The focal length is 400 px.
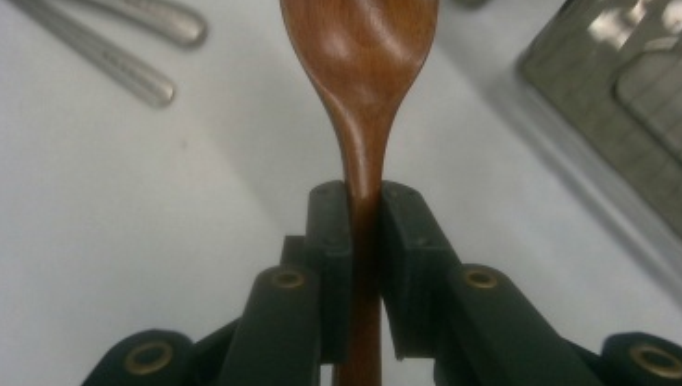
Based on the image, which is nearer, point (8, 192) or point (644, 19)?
point (644, 19)

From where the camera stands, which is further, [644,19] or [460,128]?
[460,128]

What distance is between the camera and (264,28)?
7.60 inches

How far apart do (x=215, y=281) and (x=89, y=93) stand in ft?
0.345

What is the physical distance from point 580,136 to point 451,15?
0.276 feet

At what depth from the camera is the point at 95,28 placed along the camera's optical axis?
7.37 inches

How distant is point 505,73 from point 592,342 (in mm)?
124

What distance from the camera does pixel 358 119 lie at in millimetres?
85

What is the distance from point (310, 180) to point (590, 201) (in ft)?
0.412

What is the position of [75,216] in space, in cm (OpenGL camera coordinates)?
(-11.4, -1.0, -16.8)

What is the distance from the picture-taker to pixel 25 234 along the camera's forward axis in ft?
0.540

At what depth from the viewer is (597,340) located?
171 mm

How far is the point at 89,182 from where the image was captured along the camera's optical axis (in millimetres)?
171

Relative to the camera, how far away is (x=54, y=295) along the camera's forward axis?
0.526ft

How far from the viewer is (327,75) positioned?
0.273 ft

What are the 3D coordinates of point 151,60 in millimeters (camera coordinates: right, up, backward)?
(-90, 63, -186)

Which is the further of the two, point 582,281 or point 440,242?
point 582,281
